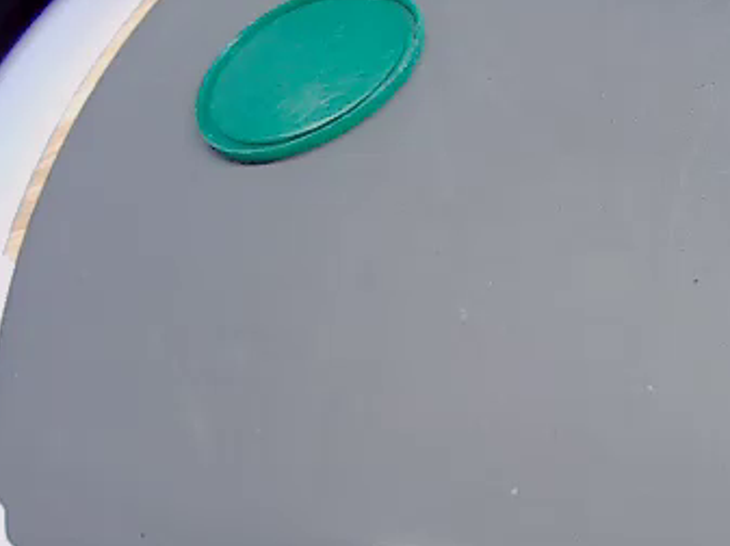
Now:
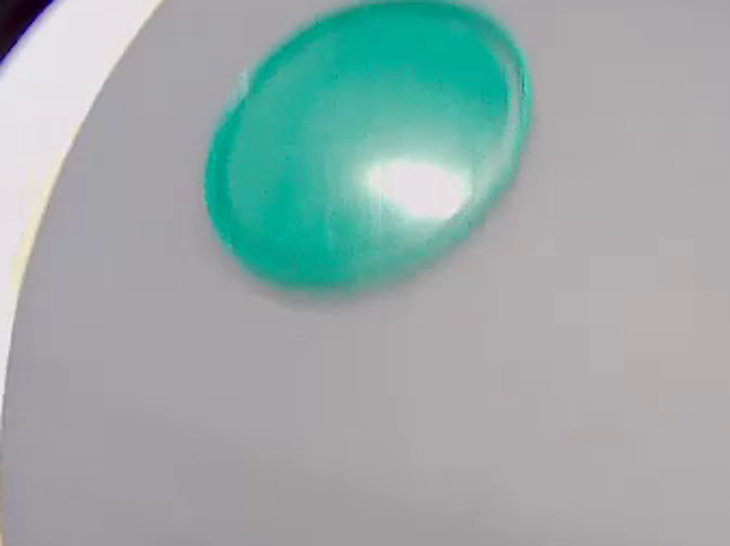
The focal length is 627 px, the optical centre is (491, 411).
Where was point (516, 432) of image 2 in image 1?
[397, 230]
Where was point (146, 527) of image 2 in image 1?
[115, 360]
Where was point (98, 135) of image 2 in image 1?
[106, 96]
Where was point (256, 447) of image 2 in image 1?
[211, 272]
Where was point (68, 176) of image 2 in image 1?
[78, 128]
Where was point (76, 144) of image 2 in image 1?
[86, 106]
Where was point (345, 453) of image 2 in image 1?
[275, 263]
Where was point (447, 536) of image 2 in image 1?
[345, 311]
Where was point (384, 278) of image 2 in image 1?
[312, 146]
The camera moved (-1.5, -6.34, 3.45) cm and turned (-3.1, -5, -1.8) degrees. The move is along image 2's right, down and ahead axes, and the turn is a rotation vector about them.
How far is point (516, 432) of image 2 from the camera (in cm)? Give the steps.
Match in image 1: (397, 230)
Lens distortion: too large to triangulate
Depth ~ 12.7 cm
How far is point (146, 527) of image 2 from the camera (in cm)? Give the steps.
Match in image 1: (115, 360)
Lens distortion: too large to triangulate
Depth ~ 14.2 cm
